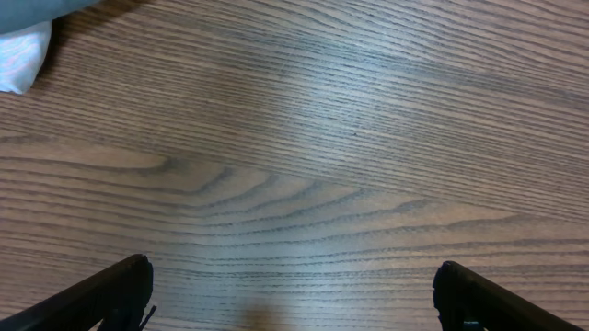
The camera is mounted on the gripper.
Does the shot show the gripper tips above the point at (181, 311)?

yes

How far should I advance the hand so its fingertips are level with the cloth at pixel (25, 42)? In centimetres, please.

around 9.8 cm

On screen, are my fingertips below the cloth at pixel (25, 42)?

yes

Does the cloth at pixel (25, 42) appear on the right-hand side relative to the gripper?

no

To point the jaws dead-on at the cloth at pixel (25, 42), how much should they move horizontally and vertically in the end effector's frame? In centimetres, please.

14.2 cm left, 6.2 cm up

